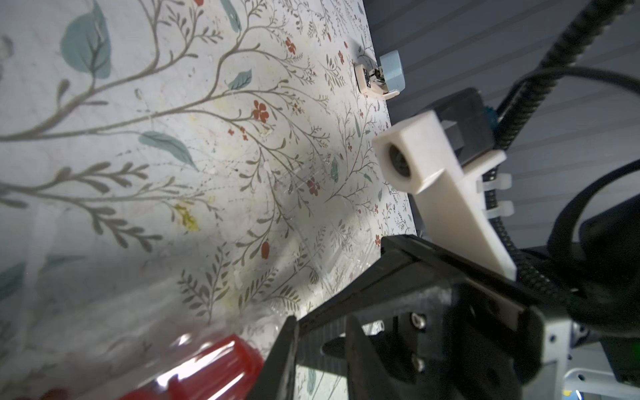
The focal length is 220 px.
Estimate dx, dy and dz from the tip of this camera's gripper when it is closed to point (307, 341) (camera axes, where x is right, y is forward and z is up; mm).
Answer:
(-6, 4, -8)

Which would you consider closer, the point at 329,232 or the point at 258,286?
the point at 258,286

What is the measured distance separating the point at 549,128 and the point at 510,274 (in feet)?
1.711

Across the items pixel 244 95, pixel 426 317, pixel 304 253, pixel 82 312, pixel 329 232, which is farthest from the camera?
pixel 329 232

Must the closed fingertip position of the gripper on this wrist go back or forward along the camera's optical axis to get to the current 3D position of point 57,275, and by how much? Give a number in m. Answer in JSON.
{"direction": "back", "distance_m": 0.021}

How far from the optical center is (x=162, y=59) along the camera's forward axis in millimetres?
113

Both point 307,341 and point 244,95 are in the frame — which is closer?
point 307,341

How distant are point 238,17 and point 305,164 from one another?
11.2cm

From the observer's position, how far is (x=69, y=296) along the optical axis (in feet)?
0.249

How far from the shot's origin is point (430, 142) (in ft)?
0.308

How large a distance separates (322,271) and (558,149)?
54.8 cm

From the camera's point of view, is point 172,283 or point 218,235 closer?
point 172,283

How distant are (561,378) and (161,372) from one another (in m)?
0.150

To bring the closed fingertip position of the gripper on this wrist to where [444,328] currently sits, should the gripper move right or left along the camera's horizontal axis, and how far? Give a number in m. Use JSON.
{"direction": "right", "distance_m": 0.056}

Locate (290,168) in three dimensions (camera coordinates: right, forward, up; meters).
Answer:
(-0.024, 0.185, 0.024)

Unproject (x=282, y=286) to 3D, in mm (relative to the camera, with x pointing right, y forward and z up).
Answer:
(-26, 159, -57)

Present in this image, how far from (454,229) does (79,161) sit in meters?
0.164

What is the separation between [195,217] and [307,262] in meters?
0.098

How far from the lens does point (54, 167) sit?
0.254 feet

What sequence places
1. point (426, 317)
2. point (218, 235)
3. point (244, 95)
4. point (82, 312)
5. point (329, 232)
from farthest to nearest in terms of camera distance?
1. point (329, 232)
2. point (244, 95)
3. point (218, 235)
4. point (426, 317)
5. point (82, 312)

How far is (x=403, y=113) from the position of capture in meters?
0.557

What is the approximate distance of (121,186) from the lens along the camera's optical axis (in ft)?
0.301

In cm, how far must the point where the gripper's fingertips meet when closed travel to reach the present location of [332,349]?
3.2

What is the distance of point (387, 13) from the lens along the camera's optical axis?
20.13 inches

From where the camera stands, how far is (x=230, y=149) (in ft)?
0.455

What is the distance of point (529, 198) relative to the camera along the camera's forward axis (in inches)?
19.14

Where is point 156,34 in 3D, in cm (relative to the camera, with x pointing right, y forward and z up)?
(-8.2, 11.2, 7.7)
